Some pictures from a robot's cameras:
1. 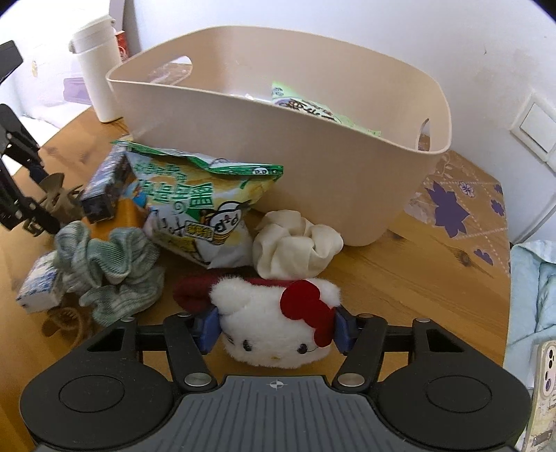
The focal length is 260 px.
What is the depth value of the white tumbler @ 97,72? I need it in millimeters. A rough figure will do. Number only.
229

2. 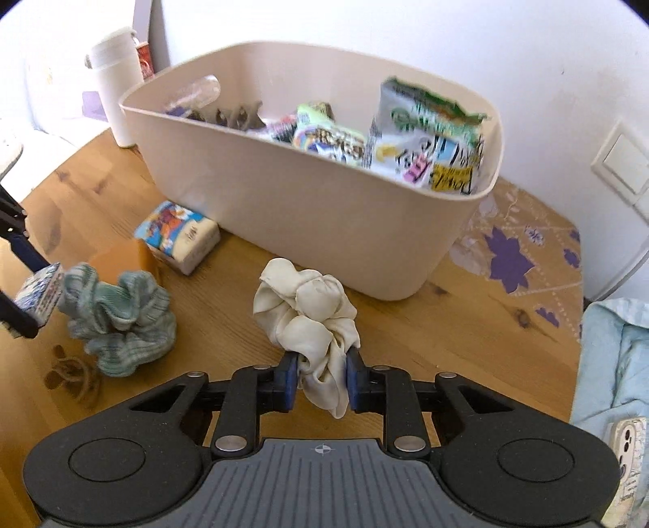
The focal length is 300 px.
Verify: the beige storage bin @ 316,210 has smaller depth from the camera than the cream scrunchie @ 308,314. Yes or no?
No.

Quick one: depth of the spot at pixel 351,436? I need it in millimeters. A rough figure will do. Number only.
171

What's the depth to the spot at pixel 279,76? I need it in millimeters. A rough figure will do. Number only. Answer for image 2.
282

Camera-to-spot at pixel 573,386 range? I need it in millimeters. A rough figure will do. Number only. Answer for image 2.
196

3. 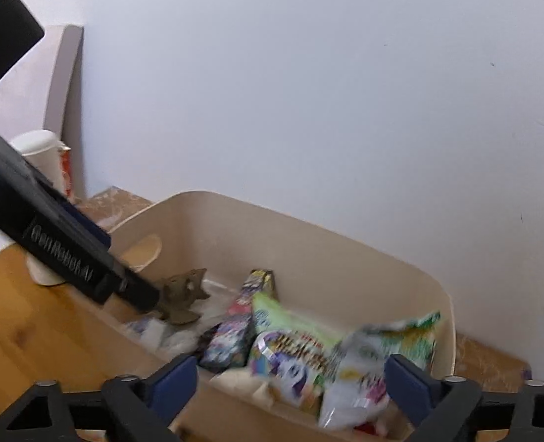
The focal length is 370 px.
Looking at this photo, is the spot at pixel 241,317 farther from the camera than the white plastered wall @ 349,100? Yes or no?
No.

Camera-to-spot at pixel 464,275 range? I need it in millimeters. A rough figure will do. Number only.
393

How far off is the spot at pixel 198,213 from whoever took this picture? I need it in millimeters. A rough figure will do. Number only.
390

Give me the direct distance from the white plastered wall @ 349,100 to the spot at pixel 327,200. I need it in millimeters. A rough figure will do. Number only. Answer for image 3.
123

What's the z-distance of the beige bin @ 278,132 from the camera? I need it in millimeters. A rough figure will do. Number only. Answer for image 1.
131

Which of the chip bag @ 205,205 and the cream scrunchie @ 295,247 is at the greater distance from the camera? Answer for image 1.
cream scrunchie

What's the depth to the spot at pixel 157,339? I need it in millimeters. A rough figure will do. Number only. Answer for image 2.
173

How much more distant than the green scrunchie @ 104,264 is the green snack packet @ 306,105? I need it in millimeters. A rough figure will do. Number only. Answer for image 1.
75

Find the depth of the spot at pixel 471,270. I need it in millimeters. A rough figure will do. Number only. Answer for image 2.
248

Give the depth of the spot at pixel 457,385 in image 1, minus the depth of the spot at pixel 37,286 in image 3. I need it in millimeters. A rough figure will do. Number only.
-321

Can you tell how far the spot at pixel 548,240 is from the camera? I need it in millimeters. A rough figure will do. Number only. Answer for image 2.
287

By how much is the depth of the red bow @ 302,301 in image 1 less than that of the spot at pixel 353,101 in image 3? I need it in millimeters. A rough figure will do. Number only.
274

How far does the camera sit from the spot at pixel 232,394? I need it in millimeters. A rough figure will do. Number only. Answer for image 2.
77

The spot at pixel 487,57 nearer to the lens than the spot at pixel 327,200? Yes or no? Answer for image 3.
Yes.

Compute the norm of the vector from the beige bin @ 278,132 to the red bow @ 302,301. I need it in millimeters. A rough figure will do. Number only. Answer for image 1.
89

